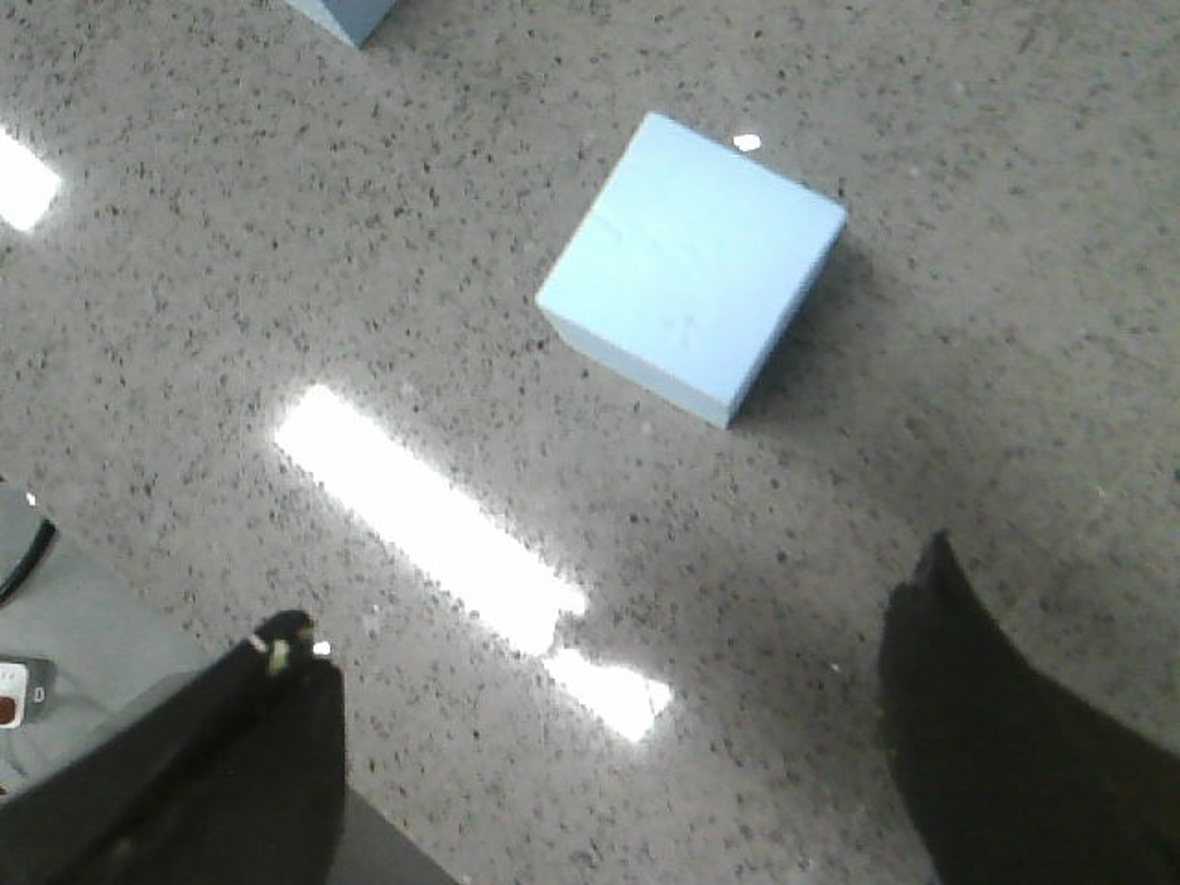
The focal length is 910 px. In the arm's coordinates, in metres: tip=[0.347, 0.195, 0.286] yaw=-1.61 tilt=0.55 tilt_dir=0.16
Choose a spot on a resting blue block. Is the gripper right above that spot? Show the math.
Resting blue block: at (677, 284)
Spot straight below the gripper: (669, 618)
Error right in the image ≈ 0.009 m
Error up in the image ≈ 0.086 m
Image right, in the arm's axes = (cos(yaw), sin(yaw)) = (cos(-1.61), sin(-1.61)) = (-0.039, -0.999)
Image up, in the arm's axes = (-sin(yaw), cos(yaw)) = (0.999, -0.039)
Move = error right × image right + error up × image up = 0.009 × (-0.039, -0.999) + 0.086 × (0.999, -0.039) = (0.086, -0.012) m
Target = tip + move = (0.347, 0.195) + (0.086, -0.012) = (0.433, 0.183) m
Length of the move = √(0.086² + (-0.012)²) = 0.087 m
Lined up (within 0.02 m)? 0.087 ≥ 0.02, so no
